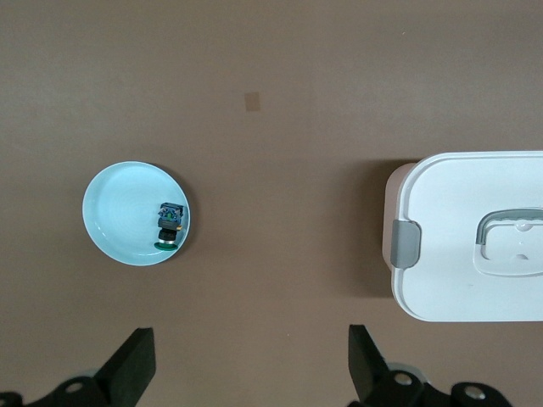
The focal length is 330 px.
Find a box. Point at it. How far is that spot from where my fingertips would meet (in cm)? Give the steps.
Where the fingertips would meet: pixel (253, 331), depth ≈ 16.4 cm
Box: pixel (467, 246), depth ≈ 43.2 cm
Forward = object depth - fingertip depth = 43.2 - 16.4 = 26.8 cm
Right of the fingertips ≈ 26.5 cm
Down from the fingertips ≈ -1.1 cm
Distance = √(forward² + right² + down²) = √(26.8² + 26.5² + (-1.1)²) = 37.7 cm
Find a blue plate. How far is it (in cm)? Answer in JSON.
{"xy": [119, 216], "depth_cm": 58.0}
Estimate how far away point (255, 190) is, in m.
0.574
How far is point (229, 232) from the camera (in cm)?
59.0
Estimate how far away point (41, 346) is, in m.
0.638
